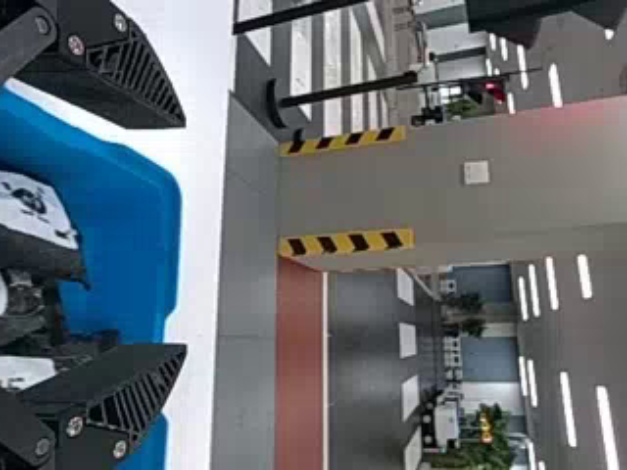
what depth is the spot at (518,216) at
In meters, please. 2.11 m.
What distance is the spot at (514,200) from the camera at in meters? 2.13 m.
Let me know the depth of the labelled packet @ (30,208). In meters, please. 0.27 m.
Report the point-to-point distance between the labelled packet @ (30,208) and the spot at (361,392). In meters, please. 4.30 m.
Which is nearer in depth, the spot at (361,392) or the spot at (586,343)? The spot at (361,392).
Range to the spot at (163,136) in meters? 0.49 m.
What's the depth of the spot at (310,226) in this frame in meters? 2.51 m.
